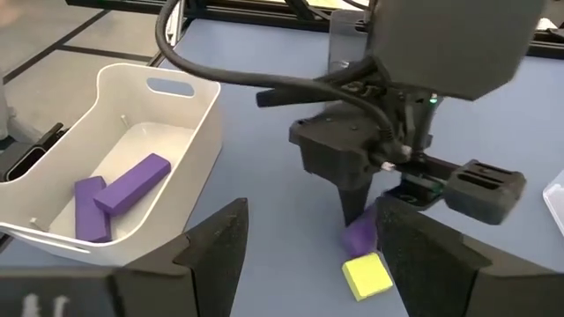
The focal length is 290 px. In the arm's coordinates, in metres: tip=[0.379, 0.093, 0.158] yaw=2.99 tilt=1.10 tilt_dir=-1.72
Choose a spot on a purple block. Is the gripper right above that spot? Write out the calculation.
Purple block: at (360, 235)
Where the gripper would land: below the picture
Offset right in the picture ≈ 0.056 m
Offset up in the picture ≈ 0.061 m
Picture right, in the arm's axes = (cos(yaw), sin(yaw)) = (cos(2.99), sin(2.99)) = (-0.989, 0.151)
Picture up, in the arm's axes = (-sin(yaw), cos(yaw)) = (-0.151, -0.989)
Move = offset right * picture right + offset up * picture up = 0.056 * (-0.989, 0.151) + 0.061 * (-0.151, -0.989) = (-0.065, -0.052) m
Target = tip + move = (0.379, 0.093) + (-0.065, -0.052) = (0.314, 0.041) m
Length of the move = sqrt((-0.065)^2 + (-0.052)^2) = 0.083 m
Lined up (within 0.02 m)? 0.083 >= 0.02, so no
